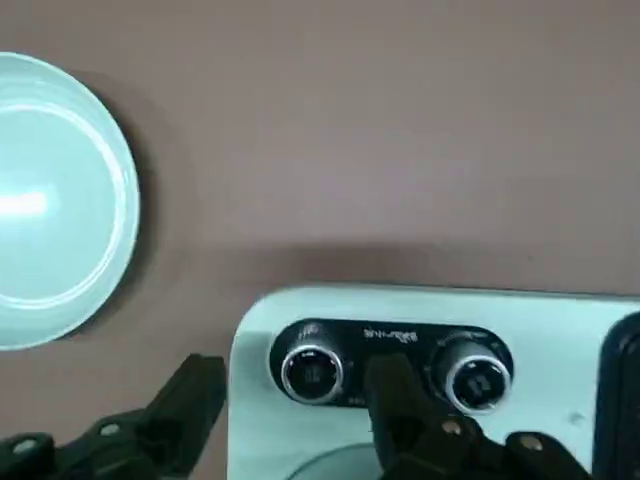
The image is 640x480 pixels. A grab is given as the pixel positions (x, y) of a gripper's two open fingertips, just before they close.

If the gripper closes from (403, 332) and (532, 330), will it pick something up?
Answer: No

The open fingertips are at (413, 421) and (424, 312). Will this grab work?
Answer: No

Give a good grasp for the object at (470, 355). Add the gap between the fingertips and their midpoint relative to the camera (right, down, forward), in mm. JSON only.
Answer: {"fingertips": [[472, 420], [474, 321]], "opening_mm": 55, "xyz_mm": [82, 69, 210]}

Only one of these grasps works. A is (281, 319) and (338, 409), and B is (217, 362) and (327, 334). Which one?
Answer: A

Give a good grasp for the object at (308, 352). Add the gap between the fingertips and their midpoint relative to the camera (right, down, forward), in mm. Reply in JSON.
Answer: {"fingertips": [[293, 316], [320, 411]], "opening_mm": 56, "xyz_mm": [-9, 67, 216]}

